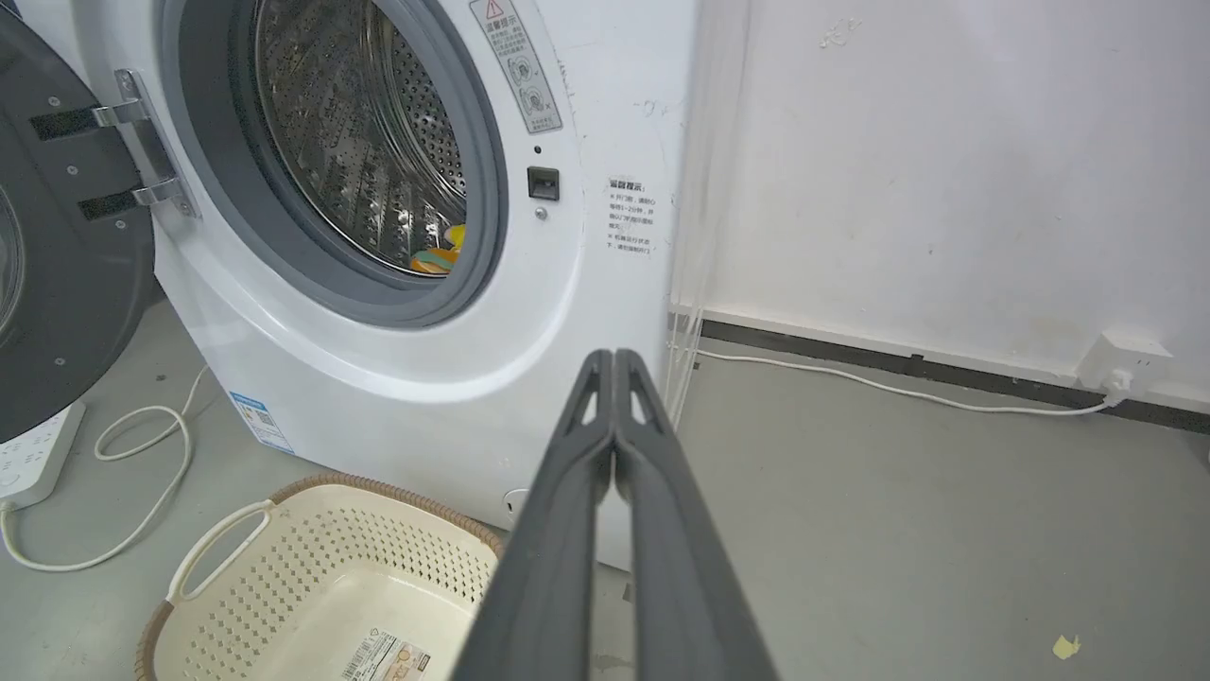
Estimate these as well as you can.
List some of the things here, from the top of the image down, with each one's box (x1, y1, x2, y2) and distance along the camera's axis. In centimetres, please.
white washing machine: [0, 0, 698, 527]; 59.5 cm
beige plastic laundry basket: [135, 474, 503, 681]; 56.2 cm

